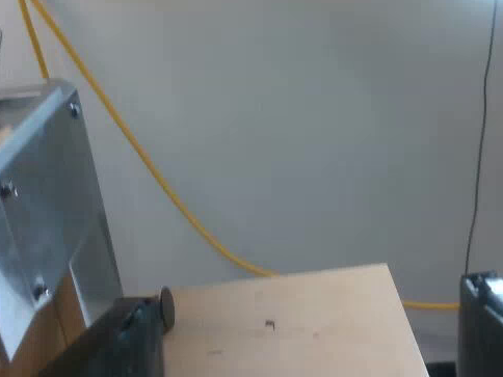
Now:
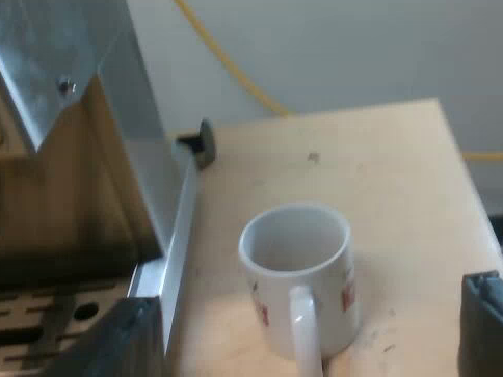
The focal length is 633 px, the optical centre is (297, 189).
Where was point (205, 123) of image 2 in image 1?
[165, 290]
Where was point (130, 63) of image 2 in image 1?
[99, 250]
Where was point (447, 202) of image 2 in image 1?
[398, 374]
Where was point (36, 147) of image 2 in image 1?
[11, 358]
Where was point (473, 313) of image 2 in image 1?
on the gripper
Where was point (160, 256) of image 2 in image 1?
out of view
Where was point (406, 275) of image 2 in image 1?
out of view
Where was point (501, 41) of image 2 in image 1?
[445, 197]
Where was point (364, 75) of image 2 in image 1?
[319, 227]
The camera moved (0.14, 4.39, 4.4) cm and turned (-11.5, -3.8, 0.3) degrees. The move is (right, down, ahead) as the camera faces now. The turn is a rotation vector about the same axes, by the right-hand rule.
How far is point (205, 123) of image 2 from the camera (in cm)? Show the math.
Same point in image 1: (165, 290)
Lens distortion: small
Corrected for the turn = (165, 290) rotated by (11.5, 3.8, -0.3) degrees = (210, 162)
Parallax in y = 162 − 123 = 39 px
Pixels from centre = 162 − 189 = -27 px
Depth = (focal length × move down − pixels from centre × move ahead) ÷ parallax = (633 × 4.39 − (-27) × 4.4) ÷ 39 = (2778.87 − (-118.8)) ÷ 39 = 2897.67 ÷ 39 = 74.3 cm
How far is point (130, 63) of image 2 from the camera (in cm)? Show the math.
Same point in image 1: (99, 250)
Lens distortion: small
Corrected for the turn = (99, 250) rotated by (11.5, 3.8, -0.3) degrees = (144, 123)
Parallax in y = 123 − 63 = 60 px
Pixels from centre = 123 − 189 = -66 px
Depth = (focal length × move down − pixels from centre × move ahead) ÷ parallax = (633 × 4.39 − (-66) × 4.4) ÷ 60 = (2778.87 − (-290.4)) ÷ 60 = 3069.27 ÷ 60 = 51.2 cm
